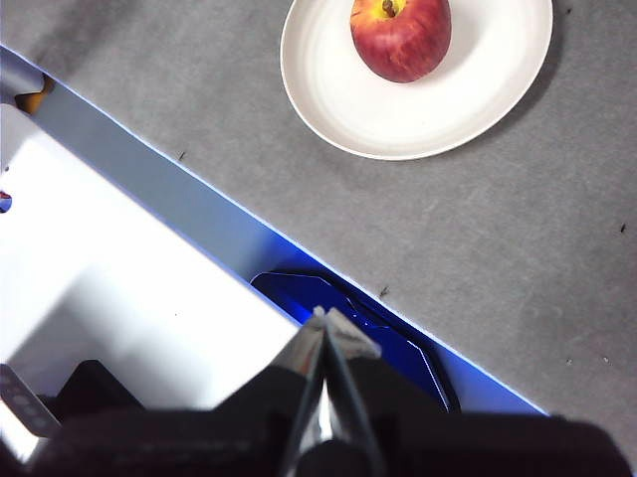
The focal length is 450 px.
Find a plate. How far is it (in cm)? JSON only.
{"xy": [376, 118], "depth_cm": 35.6}
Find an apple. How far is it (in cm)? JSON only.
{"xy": [401, 37], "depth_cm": 29.5}
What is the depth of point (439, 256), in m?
0.325
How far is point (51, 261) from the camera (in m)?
0.424
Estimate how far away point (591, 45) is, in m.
0.322
